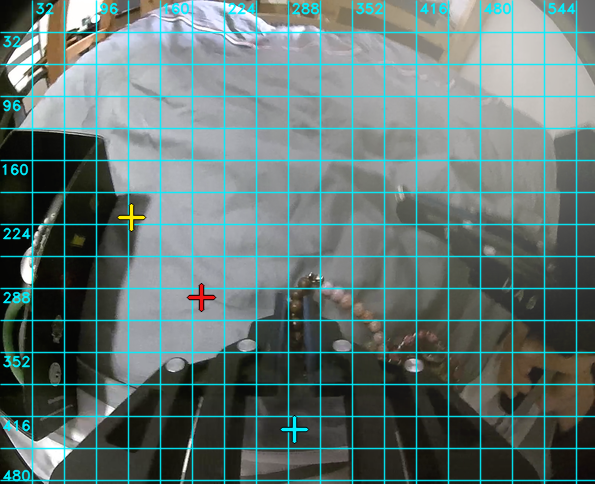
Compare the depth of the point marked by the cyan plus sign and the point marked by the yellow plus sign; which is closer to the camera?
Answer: point marked by the cyan plus sign
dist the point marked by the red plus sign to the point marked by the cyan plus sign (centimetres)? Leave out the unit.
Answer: 8.8
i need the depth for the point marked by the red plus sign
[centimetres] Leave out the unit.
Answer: 11.8
